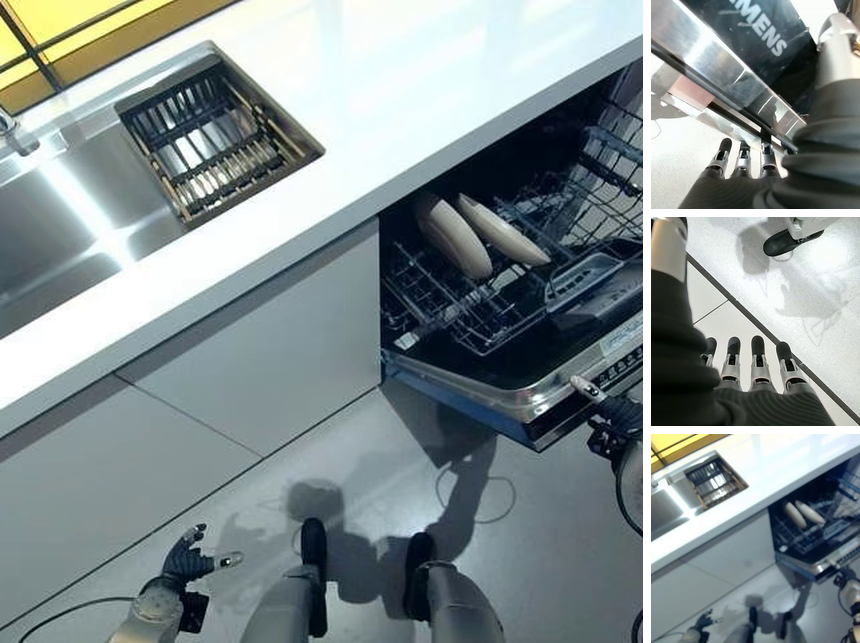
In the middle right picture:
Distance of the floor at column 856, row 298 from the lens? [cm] 58.6cm
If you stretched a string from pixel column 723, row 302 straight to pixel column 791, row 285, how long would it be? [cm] 25.1cm
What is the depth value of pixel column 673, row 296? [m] 0.054m
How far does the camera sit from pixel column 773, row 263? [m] 0.584m
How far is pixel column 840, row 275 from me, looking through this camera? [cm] 56.5cm
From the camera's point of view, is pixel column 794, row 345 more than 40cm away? yes
